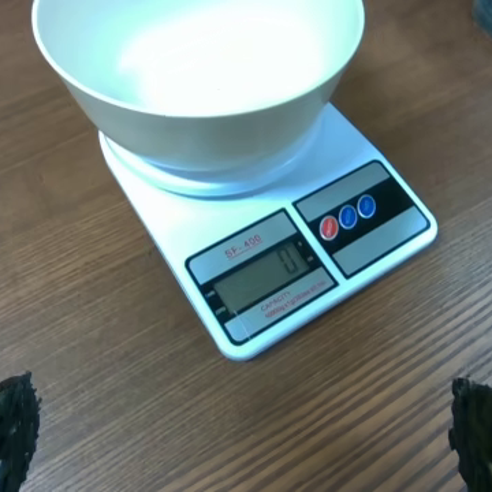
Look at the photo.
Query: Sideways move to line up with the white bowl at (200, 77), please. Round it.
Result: Approximately 3 centimetres left.
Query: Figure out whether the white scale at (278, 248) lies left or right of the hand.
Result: Right, judging by the image.
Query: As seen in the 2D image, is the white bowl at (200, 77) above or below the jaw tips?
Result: The white bowl at (200, 77) appears above the jaw tips in the 2D image.
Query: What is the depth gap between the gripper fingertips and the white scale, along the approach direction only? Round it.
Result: Looks like 16 centimetres.
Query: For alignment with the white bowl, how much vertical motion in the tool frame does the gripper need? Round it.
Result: A correction of 4 centimetres up.
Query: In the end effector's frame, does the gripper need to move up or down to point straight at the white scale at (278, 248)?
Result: The gripper should go down.
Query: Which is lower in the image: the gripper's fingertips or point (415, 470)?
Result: In the image, point (415, 470) appears lower than the gripper's fingertips.
